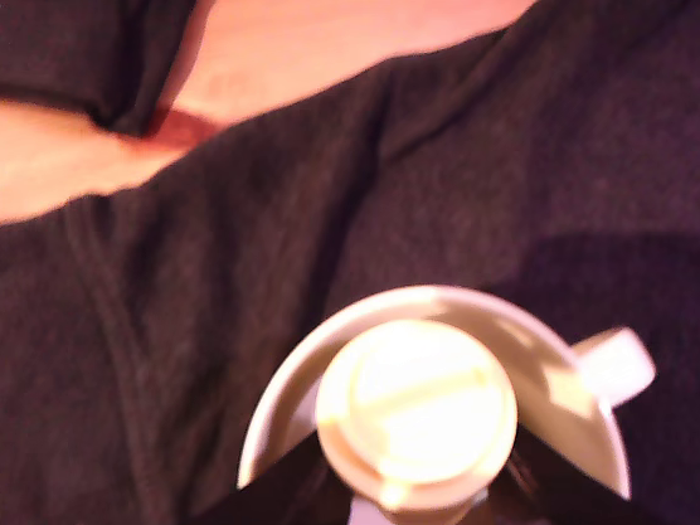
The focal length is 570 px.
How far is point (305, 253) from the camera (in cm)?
19.6
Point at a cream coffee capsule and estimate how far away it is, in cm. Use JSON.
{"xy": [416, 406], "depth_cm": 9.5}
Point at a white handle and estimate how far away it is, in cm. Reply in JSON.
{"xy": [617, 361], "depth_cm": 14.2}
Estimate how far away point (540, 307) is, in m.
0.210
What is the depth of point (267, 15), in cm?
23.5
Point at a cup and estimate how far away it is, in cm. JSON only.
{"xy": [275, 418], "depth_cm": 12.1}
